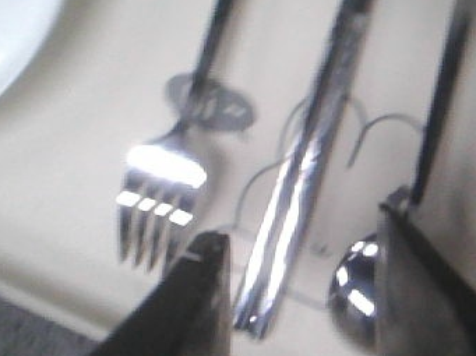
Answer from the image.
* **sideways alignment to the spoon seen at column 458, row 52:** right 4.9 centimeters
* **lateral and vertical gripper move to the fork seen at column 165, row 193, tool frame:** left 4.7 centimeters, down 4.2 centimeters
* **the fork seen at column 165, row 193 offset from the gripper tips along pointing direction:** 10.5 centimeters
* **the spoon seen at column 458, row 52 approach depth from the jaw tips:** 11.6 centimeters
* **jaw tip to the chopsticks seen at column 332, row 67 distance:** 11.8 centimeters
